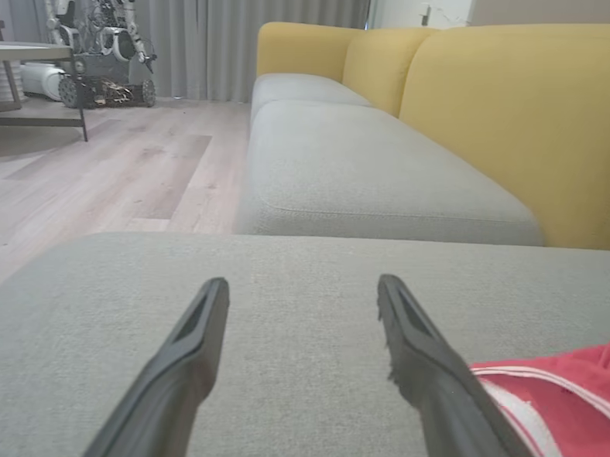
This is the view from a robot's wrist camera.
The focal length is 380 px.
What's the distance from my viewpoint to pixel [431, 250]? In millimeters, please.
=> Pixel [431, 250] sits about 455 mm away.
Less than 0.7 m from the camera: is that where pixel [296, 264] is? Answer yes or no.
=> Yes.
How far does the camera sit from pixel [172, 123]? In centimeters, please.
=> Approximately 260.1 cm.
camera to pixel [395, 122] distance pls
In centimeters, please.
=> About 132.3 cm.
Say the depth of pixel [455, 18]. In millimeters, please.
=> That's 1856 mm.
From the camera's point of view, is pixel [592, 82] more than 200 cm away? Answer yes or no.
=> No.
